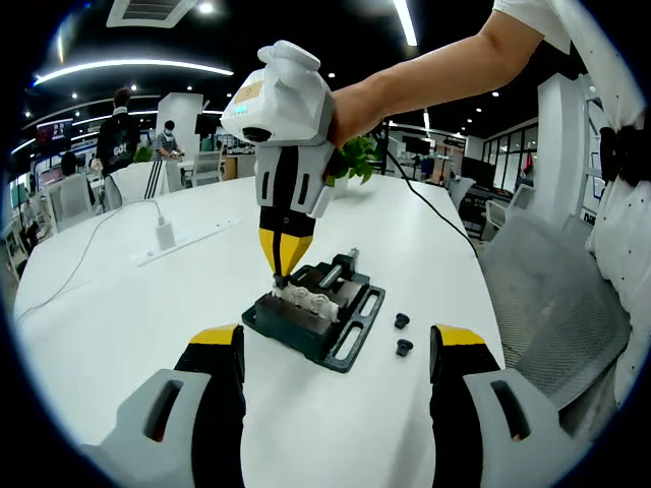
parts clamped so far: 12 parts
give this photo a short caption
hand-held gripper working at a vise

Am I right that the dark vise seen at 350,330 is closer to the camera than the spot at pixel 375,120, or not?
no

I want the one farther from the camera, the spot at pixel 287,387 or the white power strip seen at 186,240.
The white power strip seen at 186,240 is further away.

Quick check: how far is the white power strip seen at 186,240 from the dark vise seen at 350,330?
About 15.5 inches, straight-line.

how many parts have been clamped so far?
12 parts have been clamped so far.

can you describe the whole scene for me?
a hand-held gripper with yellow tips reaches down to a pale part in a dark vise on a big white table, with two small black pieces lying nearby. a white power strip with something plugged in sits on the left, and a leafy green plant is behind the hand. in the background there are people, chairs and ceiling lights in an open office.

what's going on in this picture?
someone is holding a white and black gripper with yellow tips over a dark vise on a white table in an office.

